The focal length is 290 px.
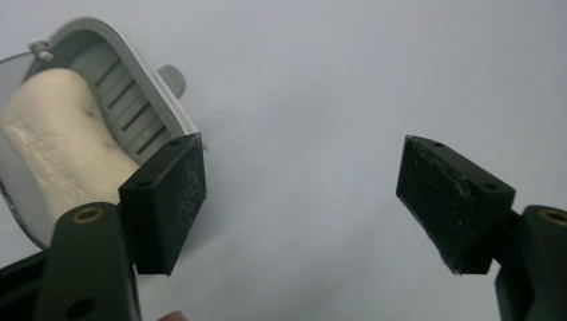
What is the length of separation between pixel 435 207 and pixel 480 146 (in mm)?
174

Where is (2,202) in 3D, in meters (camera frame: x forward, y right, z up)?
(0.171, -0.167, -0.025)

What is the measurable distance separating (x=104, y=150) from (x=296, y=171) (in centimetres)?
11.4

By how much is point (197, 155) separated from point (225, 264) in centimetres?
10.1

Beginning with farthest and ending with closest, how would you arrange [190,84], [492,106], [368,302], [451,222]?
[492,106] → [190,84] → [368,302] → [451,222]

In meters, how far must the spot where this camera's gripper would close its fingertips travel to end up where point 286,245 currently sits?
0.10

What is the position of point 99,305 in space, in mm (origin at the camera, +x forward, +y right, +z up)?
(48, -31, -24)

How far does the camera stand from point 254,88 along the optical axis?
215mm

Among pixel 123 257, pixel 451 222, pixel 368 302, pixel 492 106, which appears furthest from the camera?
pixel 492 106

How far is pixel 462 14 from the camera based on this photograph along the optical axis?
259 mm

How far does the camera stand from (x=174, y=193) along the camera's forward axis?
0.273ft

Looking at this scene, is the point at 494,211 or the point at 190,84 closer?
the point at 494,211

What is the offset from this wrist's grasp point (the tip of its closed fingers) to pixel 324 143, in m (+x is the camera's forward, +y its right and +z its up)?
(0.101, 0.024, 0.008)

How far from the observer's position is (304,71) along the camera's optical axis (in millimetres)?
224

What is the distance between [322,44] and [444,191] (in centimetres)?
18.2

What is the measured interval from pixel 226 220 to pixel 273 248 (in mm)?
35

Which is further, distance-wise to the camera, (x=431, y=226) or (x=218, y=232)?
(x=218, y=232)

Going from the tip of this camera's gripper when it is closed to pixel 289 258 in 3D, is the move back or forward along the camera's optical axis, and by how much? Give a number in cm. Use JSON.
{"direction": "forward", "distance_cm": 7.5}

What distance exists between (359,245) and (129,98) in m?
0.17

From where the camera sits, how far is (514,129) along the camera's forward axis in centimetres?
23.0

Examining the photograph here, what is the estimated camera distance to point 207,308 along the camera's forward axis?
0.17 m

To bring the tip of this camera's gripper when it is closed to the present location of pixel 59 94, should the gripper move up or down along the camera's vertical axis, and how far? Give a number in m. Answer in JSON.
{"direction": "up", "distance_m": 0.030}

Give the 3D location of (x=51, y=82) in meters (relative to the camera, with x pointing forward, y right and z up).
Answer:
(0.150, -0.121, 0.041)

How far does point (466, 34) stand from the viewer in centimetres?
25.2

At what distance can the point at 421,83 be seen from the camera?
234mm

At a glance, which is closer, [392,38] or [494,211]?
[494,211]

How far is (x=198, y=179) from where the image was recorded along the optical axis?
102mm
